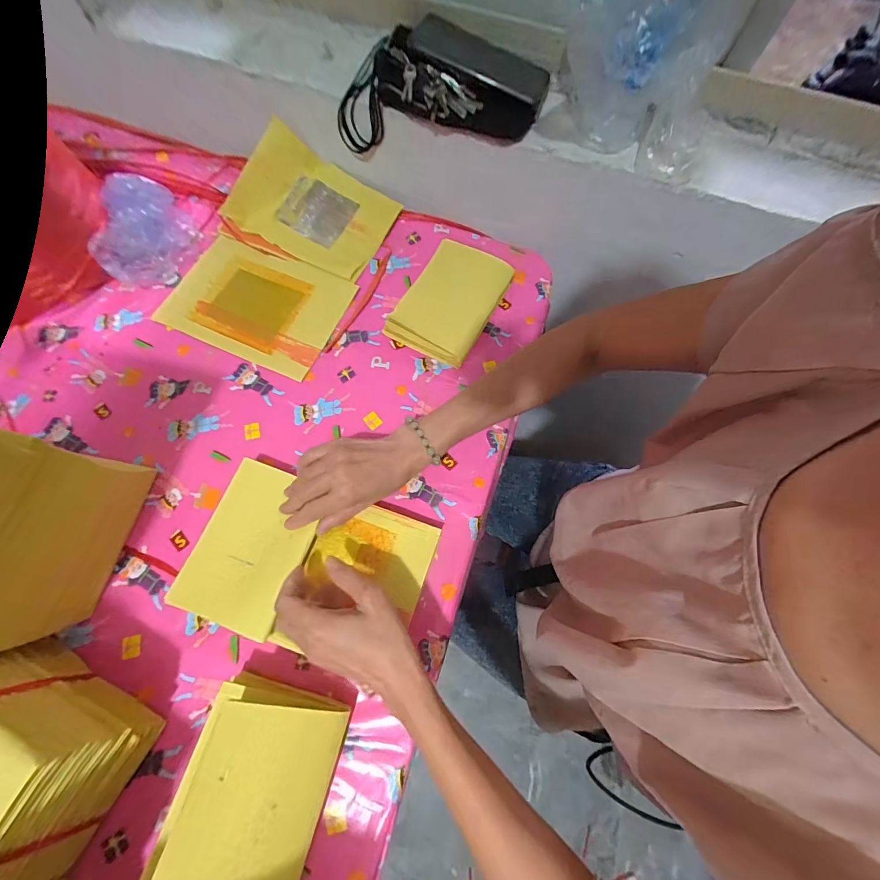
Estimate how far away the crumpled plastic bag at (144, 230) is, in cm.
54.7
